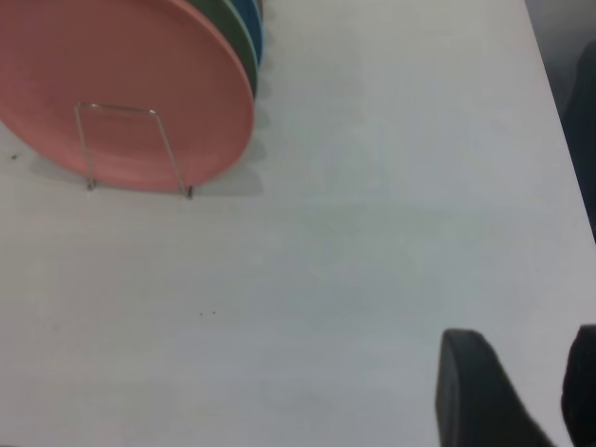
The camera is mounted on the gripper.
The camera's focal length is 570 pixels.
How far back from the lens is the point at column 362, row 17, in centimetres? 64.6 cm
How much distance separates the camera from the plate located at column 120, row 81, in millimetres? 435 mm
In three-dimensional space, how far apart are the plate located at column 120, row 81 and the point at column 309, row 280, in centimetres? 21.2 cm
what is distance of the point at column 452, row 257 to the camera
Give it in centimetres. 49.4 cm
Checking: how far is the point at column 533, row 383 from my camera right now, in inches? 17.4 in
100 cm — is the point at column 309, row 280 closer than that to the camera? yes
